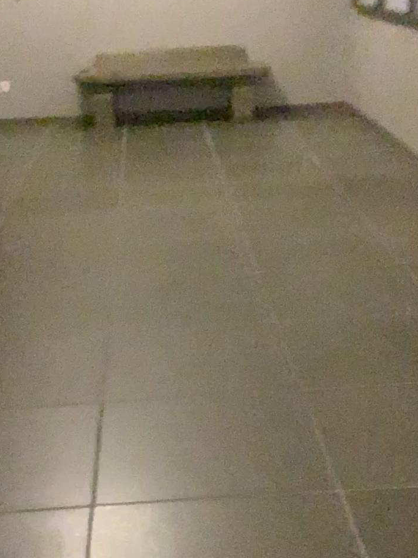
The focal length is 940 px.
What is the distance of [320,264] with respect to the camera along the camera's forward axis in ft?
14.8

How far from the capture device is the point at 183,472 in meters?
2.69

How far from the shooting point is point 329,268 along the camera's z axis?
4.45 m

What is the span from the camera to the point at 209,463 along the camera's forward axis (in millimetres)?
2730

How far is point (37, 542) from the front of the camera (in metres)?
2.37

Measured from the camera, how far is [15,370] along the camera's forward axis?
11.3 feet

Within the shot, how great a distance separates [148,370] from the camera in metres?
3.40

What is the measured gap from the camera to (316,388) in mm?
3205
